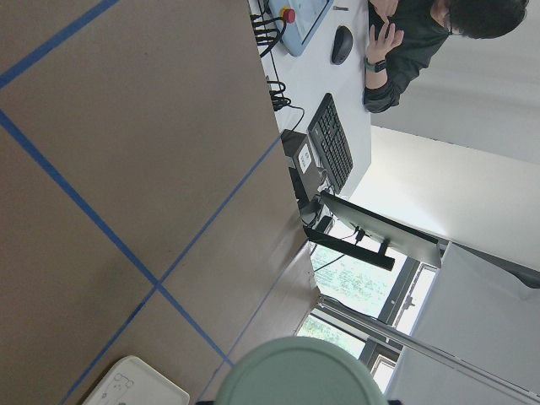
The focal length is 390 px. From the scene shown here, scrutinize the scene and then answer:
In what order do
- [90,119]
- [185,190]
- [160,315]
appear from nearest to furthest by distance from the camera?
[90,119], [185,190], [160,315]

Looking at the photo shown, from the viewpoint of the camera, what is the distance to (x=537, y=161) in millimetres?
2049

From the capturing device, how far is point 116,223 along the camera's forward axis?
550mm

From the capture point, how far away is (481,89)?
7.562 ft

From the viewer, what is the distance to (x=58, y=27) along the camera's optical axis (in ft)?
1.329

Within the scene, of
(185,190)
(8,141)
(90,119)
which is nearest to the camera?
(8,141)

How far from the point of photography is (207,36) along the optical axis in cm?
57.9

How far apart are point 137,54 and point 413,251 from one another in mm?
959

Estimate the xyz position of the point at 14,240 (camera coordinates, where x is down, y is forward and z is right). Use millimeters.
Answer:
(40, 438, -286)

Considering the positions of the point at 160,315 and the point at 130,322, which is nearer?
the point at 130,322

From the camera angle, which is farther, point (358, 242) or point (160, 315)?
point (358, 242)

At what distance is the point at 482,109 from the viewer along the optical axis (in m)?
2.262

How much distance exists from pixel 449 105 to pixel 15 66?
239.8cm

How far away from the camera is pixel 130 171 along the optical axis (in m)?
0.541

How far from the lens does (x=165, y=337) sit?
0.734 meters

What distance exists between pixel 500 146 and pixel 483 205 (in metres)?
0.485

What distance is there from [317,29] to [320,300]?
91.1cm

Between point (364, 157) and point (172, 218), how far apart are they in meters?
1.231

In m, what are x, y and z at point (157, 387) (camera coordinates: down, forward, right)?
(0.357, 0.759, -0.219)

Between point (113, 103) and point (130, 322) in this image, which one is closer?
point (113, 103)

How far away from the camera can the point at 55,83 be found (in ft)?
1.379

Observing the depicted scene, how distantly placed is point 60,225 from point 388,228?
77.0cm

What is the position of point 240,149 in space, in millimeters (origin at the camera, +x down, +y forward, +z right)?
(-103, 740, -55)
